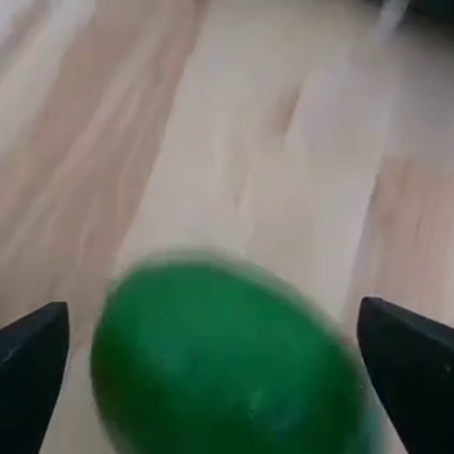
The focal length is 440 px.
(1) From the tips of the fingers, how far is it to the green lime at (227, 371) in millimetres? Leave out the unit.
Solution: 14
